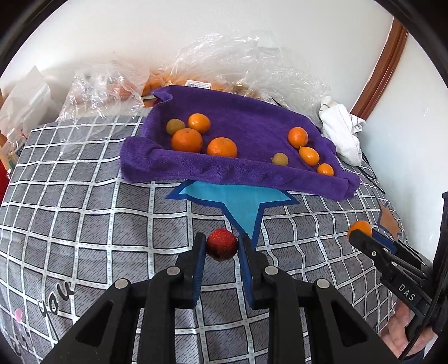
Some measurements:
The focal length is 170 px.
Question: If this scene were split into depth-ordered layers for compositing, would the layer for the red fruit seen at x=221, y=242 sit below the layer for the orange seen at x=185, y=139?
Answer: no

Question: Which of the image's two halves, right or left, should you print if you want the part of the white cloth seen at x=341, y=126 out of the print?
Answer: left

